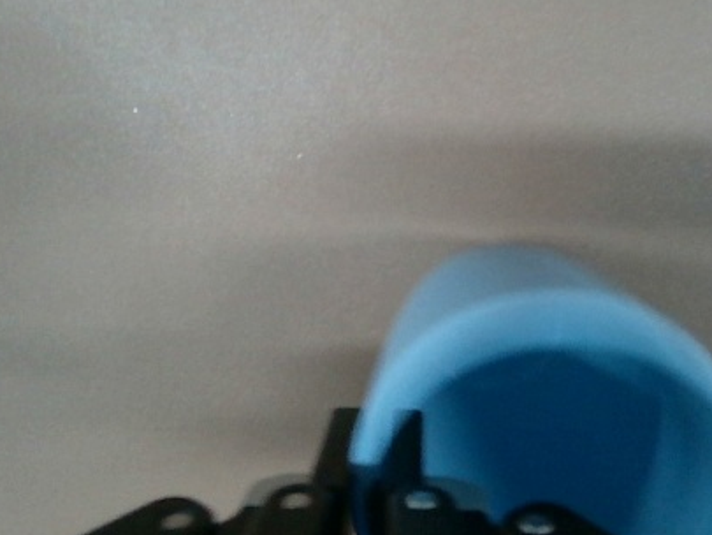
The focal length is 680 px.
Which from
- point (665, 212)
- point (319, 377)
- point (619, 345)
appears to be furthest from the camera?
point (319, 377)

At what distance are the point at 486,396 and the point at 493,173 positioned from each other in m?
0.08

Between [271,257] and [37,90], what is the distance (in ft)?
0.31

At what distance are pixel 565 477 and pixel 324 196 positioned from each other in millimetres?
114

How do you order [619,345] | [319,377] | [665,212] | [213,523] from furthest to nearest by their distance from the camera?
[319,377], [665,212], [619,345], [213,523]

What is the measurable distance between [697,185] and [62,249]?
21.3 cm

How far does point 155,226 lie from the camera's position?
23.4 cm

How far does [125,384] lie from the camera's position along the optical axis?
0.25 meters

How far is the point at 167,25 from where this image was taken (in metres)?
0.22

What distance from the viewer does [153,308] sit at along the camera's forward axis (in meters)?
0.24

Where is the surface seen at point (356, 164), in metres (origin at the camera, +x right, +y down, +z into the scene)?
(0.000, -0.034, 0.223)

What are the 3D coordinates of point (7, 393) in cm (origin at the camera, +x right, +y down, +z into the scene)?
(-12.1, 4.3, 25.3)

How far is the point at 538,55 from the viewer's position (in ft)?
0.69

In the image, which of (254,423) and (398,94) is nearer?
(398,94)

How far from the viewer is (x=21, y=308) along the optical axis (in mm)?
245

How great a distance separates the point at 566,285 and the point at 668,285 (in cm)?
6.6

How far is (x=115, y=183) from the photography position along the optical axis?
9.15 inches

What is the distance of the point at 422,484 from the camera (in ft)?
0.42

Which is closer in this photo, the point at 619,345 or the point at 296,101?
the point at 619,345

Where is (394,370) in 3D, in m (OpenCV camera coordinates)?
(0.008, 0.021, 0.142)

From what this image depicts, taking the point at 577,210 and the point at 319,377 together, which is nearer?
the point at 577,210

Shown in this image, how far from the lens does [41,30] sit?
0.735ft
